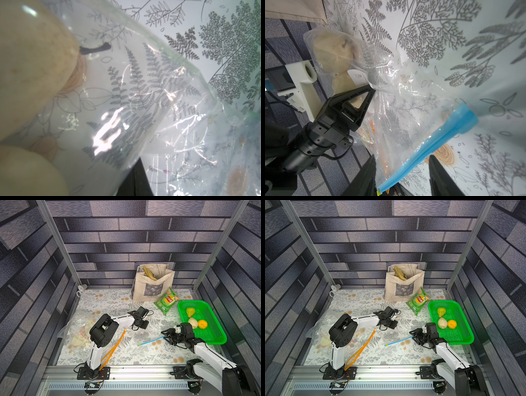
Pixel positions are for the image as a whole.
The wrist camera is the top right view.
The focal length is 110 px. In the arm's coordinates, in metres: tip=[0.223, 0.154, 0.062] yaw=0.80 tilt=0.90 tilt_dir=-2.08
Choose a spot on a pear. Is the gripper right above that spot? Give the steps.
Pear: pixel (330, 49)
Where the gripper would land: (439, 127)
Gap right in the image ≈ -0.219 m
Gap up in the image ≈ 0.040 m
Image right, in the arm's axes = (cos(yaw), sin(yaw)) = (cos(0.80), sin(0.80)) = (0.697, 0.717)
Image up, in the arm's axes = (-sin(yaw), cos(yaw)) = (-0.717, 0.697)
Move = gap right × image right + gap up × image up = -0.219 × (0.697, 0.717) + 0.040 × (-0.717, 0.697) = (-0.181, -0.129) m
Target = tip + move = (0.223, 0.154) + (-0.181, -0.129) = (0.042, 0.025) m
Length of the move = √((-0.181)² + (-0.129)²) = 0.222 m
Lined up (within 0.02 m)? 0.222 ≥ 0.02, so no
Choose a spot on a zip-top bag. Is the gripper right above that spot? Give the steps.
Zip-top bag: pixel (403, 110)
Where the gripper would land: (439, 127)
Gap right in the image ≈ -0.060 m
Gap up in the image ≈ -0.020 m, after correcting for the viewing angle (in raw pixels, the point is above the landing spot)
Image right, in the arm's axes = (cos(yaw), sin(yaw)) = (cos(0.80), sin(0.80)) = (0.697, 0.717)
Image up, in the arm's axes = (-sin(yaw), cos(yaw)) = (-0.717, 0.697)
Move = gap right × image right + gap up × image up = -0.060 × (0.697, 0.717) + (-0.020) × (-0.717, 0.697) = (-0.027, -0.057) m
Target = tip + move = (0.223, 0.154) + (-0.027, -0.057) = (0.196, 0.097) m
Length of the move = √((-0.027)² + (-0.057)²) = 0.063 m
Lined up (within 0.02 m)? 0.063 ≥ 0.02, so no
